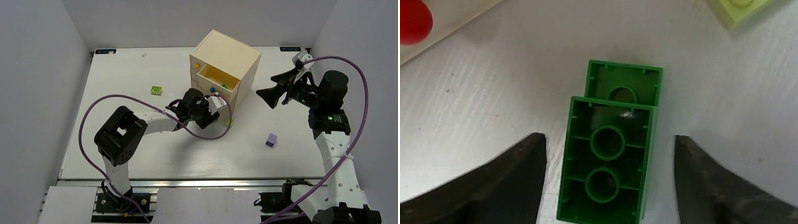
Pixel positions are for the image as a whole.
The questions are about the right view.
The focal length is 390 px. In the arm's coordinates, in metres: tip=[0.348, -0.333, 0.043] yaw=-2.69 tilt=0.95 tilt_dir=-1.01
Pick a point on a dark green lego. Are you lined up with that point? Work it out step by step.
Dark green lego: pixel (607, 161)
Where the gripper would land if it went straight down: (608, 143)
Offset right in the image ≈ -0.001 m
Offset up in the image ≈ -0.006 m
Image right, in the arm's axes = (cos(yaw), sin(yaw)) = (cos(-2.69), sin(-2.69)) = (-0.900, -0.436)
Image up, in the arm's axes = (-sin(yaw), cos(yaw)) = (0.436, -0.900)
Move = offset right × image right + offset up × image up = -0.001 × (-0.900, -0.436) + (-0.006) × (0.436, -0.900) = (-0.002, 0.006) m
New position = tip + move = (0.348, -0.333) + (-0.002, 0.006) = (0.346, -0.327) m
Distance to move = √((-0.002)² + 0.006²) = 0.006 m
Lined up (within 0.02 m)? 0.006 < 0.02, so yes
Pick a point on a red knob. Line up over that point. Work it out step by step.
Red knob: pixel (405, 19)
Where the gripper would land if it went straight down: (608, 143)
Offset right in the image ≈ -0.075 m
Offset up in the image ≈ 0.047 m
Image right, in the arm's axes = (cos(yaw), sin(yaw)) = (cos(-2.69), sin(-2.69)) = (-0.900, -0.436)
Image up, in the arm's axes = (-sin(yaw), cos(yaw)) = (0.436, -0.900)
Move = offset right × image right + offset up × image up = -0.075 × (-0.900, -0.436) + 0.047 × (0.436, -0.900) = (0.088, -0.010) m
New position = tip + move = (0.348, -0.333) + (0.088, -0.010) = (0.436, -0.343) m
Distance to move = √(0.088² + (-0.010)²) = 0.089 m
Lined up to begin with (within 0.02 m)? 0.089 ≥ 0.02, so no
